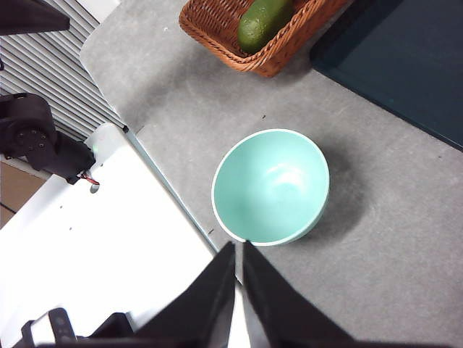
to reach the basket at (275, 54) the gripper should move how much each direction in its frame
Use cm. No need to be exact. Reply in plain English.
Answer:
I'd say 4 cm to the right, 6 cm up and 30 cm forward.
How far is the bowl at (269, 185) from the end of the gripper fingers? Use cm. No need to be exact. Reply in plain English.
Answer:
25 cm from the fingertips.
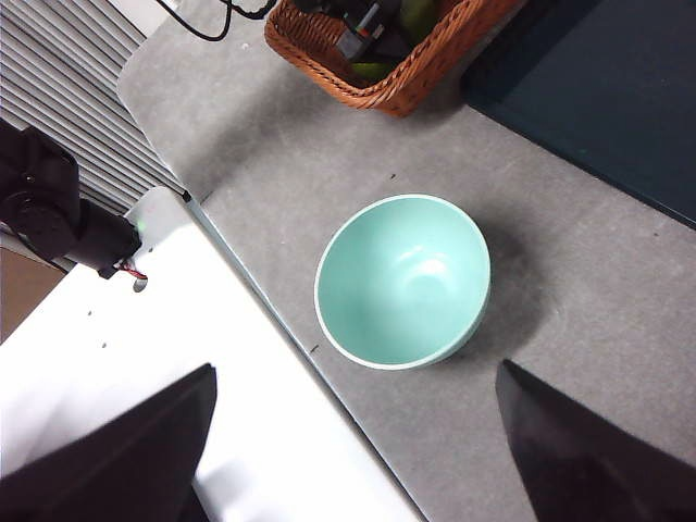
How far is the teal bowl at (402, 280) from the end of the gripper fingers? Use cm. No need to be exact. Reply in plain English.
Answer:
25 cm from the fingertips.
